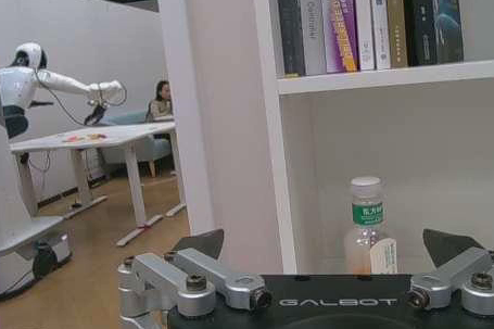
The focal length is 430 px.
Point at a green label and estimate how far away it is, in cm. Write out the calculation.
Position in the image: (367, 215)
Edges: (353, 215), (383, 214)
Span in pixels = sqrt((383 - 353)^2 + (215 - 214)^2) = 30 px
Real span ≈ 3.8 cm
Depth = focal length * real span / span in pixels = 430 * 3.8 / 30 = 54.5 cm
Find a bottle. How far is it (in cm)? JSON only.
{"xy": [369, 247], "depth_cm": 55.0}
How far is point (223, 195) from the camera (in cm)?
82.1
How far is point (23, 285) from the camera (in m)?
2.434
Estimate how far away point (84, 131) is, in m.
3.576
